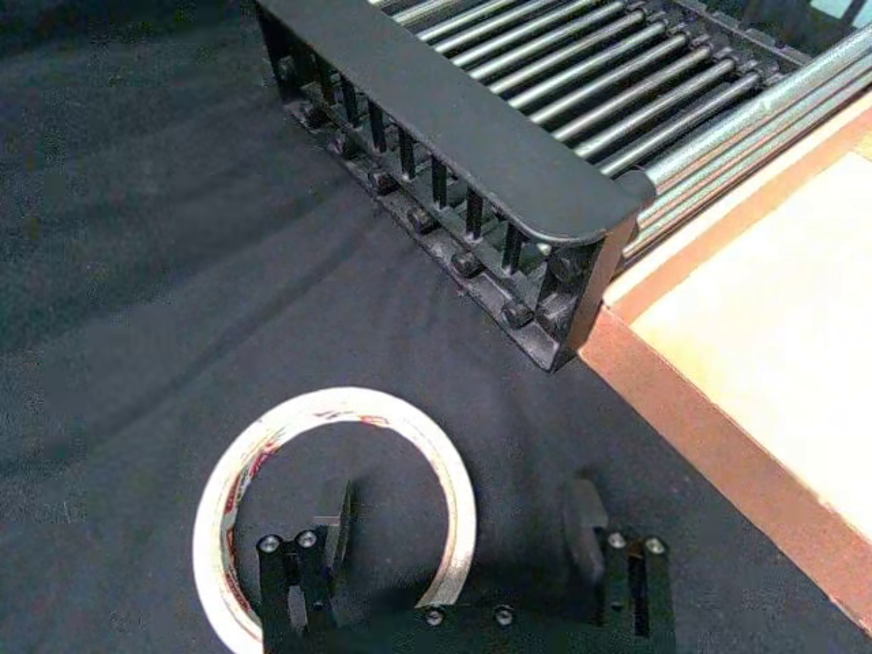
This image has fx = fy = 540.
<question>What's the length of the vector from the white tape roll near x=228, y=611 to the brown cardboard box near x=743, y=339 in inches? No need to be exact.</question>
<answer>Roughly 8 inches.</answer>
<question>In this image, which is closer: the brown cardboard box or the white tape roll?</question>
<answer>The white tape roll.</answer>
